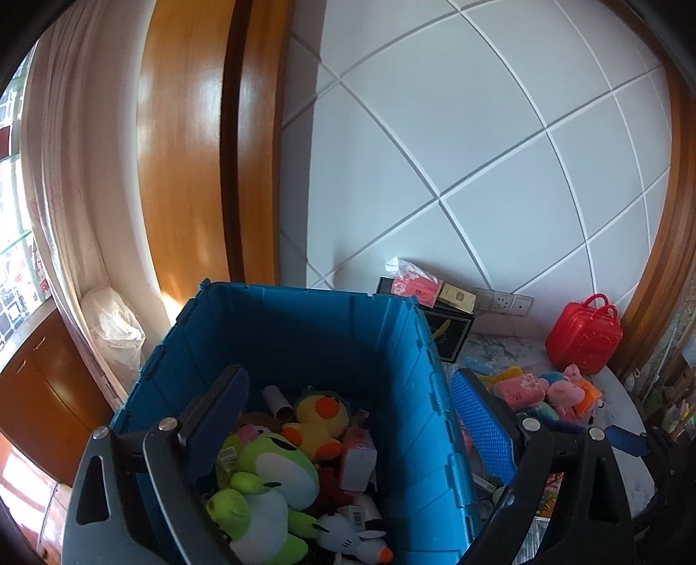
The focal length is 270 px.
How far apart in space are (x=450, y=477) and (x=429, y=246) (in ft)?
2.117

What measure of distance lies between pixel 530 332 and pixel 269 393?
955mm

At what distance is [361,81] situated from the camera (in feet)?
1.711

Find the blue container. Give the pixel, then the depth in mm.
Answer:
[300,330], 519 mm

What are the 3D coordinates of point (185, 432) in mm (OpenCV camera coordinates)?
(-51, 44, 65)

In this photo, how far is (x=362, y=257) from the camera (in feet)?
2.599

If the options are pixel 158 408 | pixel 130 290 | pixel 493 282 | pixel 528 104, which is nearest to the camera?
pixel 158 408

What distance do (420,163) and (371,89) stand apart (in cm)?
23.9

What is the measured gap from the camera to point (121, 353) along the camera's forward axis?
82.9 centimetres

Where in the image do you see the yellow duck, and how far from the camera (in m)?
(320, 420), 0.480 m

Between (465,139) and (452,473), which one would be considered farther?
(465,139)

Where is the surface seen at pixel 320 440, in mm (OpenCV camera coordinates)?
(-50, 280, 454)

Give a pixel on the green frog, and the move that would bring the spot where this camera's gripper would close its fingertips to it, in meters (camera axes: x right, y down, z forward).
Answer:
[279,470], offset (-0.089, 0.197, 0.158)

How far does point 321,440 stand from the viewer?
455 millimetres

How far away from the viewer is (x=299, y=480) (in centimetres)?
29.5

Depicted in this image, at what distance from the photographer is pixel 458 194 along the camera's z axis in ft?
2.158

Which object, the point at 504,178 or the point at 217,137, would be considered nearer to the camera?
the point at 217,137

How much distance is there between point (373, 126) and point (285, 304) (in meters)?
0.496

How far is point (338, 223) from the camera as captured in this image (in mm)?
742

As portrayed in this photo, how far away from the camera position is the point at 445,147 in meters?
0.593
